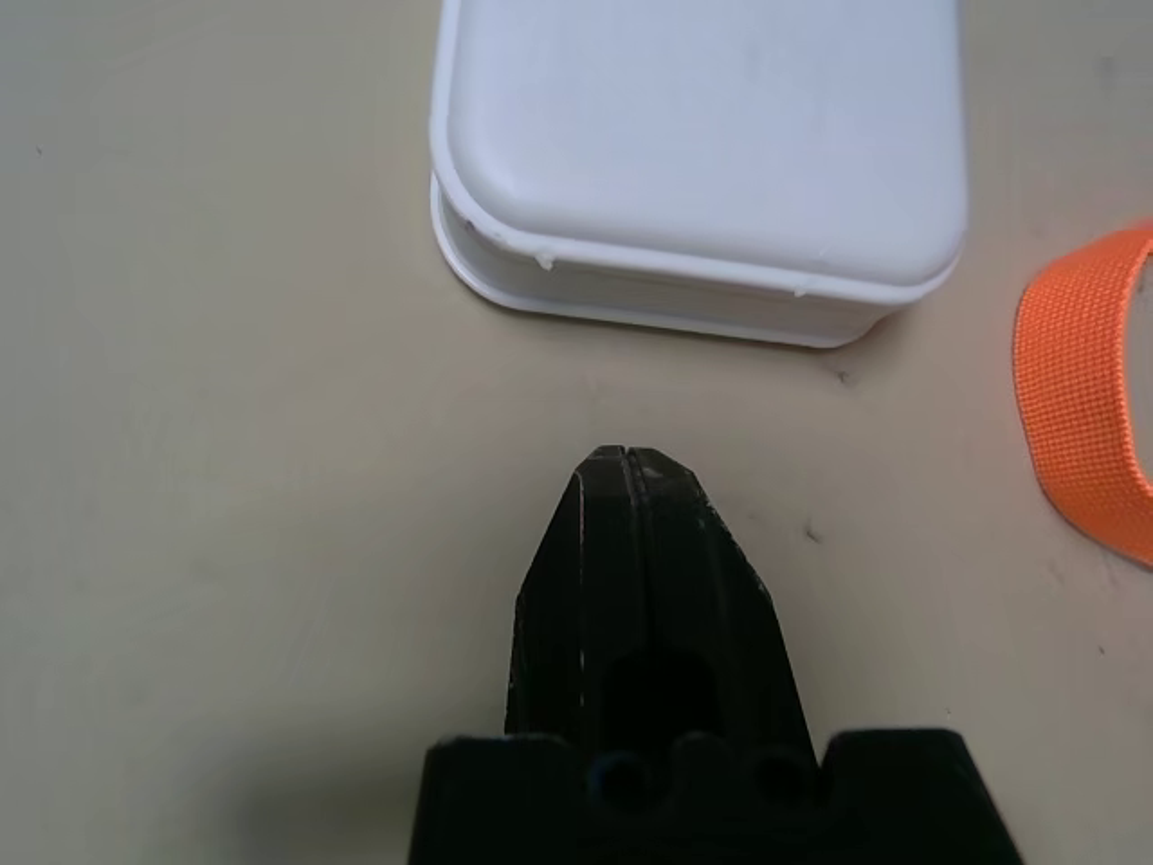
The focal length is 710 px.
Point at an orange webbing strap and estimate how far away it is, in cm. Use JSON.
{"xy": [1074, 307], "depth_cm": 12.9}
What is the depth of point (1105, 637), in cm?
13.0
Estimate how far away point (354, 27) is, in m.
0.13
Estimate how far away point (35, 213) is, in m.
0.11
